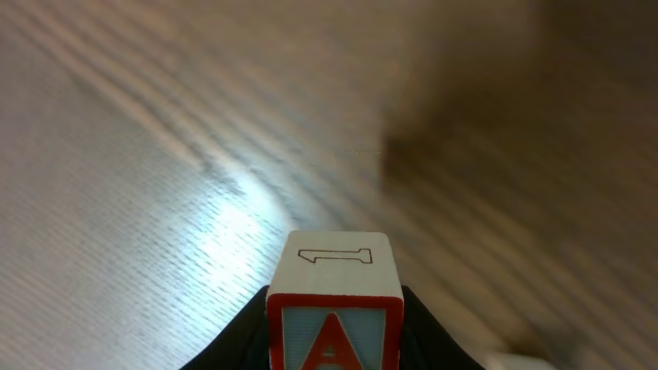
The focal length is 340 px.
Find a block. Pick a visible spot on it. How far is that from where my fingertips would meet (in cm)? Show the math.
Where the fingertips would meet: pixel (328, 303), depth ≈ 9.5 cm
Block: pixel (334, 293), depth ≈ 7.2 cm
Forward = object depth - fingertip depth = 7.2 - 9.5 = -2.3 cm
Right of the fingertips ≈ 0.2 cm
Down from the fingertips ≈ -1.0 cm
Distance = √(forward² + right² + down²) = √((-2.3)² + 0.2² + (-1.0)²) = 2.5 cm
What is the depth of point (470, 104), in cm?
14.8
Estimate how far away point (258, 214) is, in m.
0.169
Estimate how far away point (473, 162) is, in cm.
15.3
